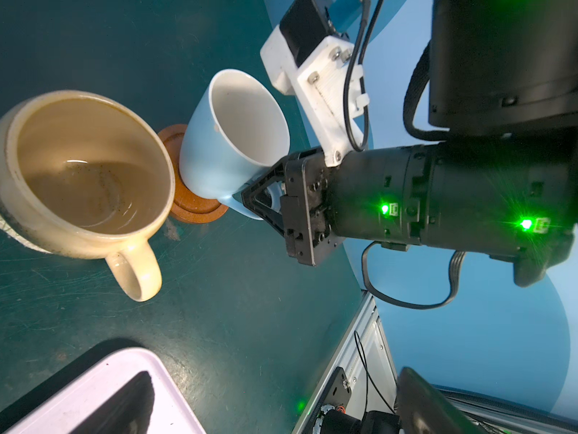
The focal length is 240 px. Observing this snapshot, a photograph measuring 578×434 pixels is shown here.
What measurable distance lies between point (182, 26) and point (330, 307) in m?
0.466

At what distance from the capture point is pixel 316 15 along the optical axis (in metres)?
0.151

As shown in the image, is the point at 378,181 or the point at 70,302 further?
the point at 70,302

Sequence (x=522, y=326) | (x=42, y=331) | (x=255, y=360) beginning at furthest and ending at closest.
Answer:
(x=522, y=326), (x=255, y=360), (x=42, y=331)

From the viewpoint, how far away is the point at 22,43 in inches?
7.68

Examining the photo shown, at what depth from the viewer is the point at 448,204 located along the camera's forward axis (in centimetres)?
12.5

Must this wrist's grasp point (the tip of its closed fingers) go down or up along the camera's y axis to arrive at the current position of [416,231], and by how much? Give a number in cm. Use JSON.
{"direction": "up", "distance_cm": 5.1}

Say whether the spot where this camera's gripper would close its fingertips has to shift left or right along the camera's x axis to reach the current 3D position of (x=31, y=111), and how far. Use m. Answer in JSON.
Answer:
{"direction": "left", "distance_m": 0.131}

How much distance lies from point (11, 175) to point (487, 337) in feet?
2.347

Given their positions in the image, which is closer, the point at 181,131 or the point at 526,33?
the point at 526,33

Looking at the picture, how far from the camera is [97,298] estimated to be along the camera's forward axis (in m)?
0.199

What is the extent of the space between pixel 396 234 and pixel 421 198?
22 mm

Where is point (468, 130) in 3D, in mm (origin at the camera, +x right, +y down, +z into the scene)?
(73, -32, 107)

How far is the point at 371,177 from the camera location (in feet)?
0.484

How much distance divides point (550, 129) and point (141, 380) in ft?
0.560

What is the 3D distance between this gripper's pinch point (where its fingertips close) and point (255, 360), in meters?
0.260

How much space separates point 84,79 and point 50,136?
0.312ft

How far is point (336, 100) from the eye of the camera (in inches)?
6.37

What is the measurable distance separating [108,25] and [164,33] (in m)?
0.059

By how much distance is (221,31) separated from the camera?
36.0cm

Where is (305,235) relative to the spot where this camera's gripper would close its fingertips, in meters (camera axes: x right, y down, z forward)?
(0.016, -0.047, 0.064)

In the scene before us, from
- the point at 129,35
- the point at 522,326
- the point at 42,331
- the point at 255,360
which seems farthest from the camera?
the point at 522,326

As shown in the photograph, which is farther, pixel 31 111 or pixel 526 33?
pixel 31 111

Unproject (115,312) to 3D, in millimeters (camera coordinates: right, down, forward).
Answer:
(-159, 82, 207)

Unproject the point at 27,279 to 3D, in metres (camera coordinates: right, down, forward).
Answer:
(-0.199, 0.043, 0.169)

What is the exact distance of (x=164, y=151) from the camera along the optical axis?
175 millimetres

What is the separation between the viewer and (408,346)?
0.607 m
